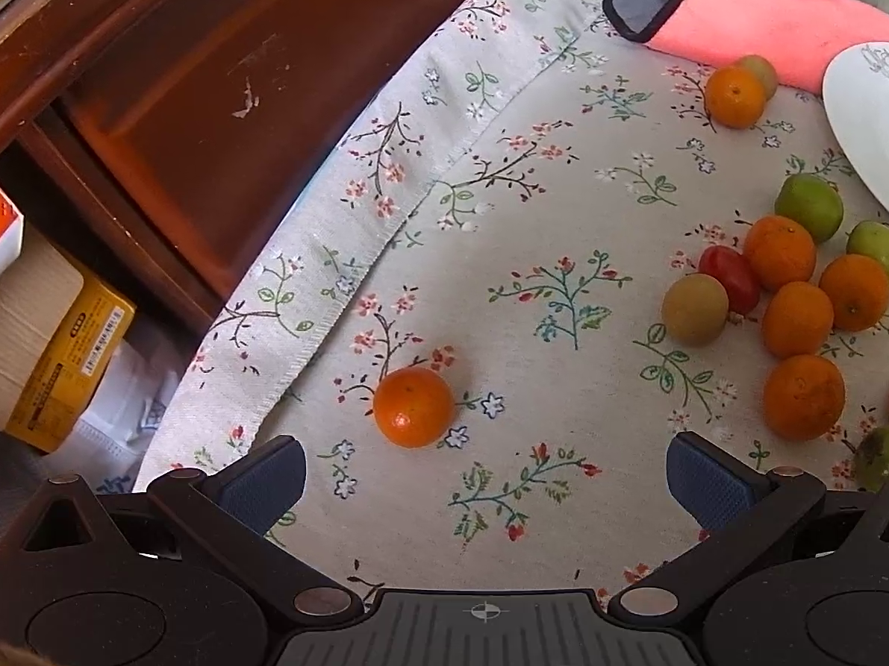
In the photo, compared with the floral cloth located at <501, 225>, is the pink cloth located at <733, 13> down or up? up
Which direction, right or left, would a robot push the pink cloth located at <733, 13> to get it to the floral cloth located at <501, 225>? left
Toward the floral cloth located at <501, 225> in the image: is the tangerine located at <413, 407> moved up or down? up
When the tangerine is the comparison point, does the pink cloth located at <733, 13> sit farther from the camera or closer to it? farther
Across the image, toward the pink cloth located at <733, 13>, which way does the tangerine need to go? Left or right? right
